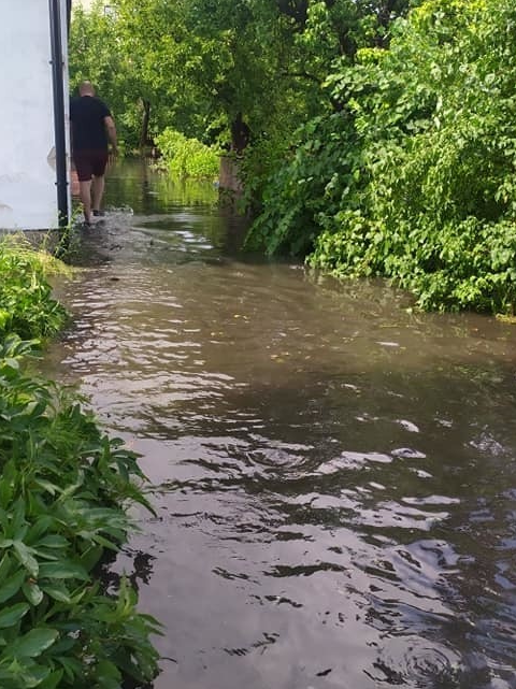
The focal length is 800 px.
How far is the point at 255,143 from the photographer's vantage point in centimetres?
1478

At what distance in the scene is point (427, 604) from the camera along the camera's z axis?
3105mm

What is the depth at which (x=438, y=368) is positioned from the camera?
6.24 metres

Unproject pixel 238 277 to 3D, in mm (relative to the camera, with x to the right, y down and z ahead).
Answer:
(-241, -809, 9645)

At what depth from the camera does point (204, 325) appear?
7.21m

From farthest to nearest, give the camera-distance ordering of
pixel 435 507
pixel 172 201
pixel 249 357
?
pixel 172 201, pixel 249 357, pixel 435 507

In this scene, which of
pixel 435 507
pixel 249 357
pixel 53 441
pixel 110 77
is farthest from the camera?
pixel 110 77

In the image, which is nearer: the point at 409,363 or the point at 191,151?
the point at 409,363

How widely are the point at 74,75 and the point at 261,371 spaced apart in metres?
41.9

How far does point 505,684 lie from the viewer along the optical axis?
266 cm

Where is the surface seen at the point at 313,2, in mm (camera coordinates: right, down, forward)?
(865, -5341, 12315)

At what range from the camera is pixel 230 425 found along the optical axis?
192 inches

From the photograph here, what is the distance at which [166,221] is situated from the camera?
15.2 m

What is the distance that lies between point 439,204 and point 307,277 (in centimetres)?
223

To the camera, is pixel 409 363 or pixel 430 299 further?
pixel 430 299

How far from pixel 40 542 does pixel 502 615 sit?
1.78 meters

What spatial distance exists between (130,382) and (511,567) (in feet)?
9.72

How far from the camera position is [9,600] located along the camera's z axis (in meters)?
2.20

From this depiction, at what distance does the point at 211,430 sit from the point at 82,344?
1.98m

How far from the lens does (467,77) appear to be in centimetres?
801

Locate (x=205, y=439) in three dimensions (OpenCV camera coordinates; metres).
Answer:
(-0.30, 0.55, 4.64)

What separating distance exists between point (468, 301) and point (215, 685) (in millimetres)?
6143

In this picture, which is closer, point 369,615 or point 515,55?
point 369,615
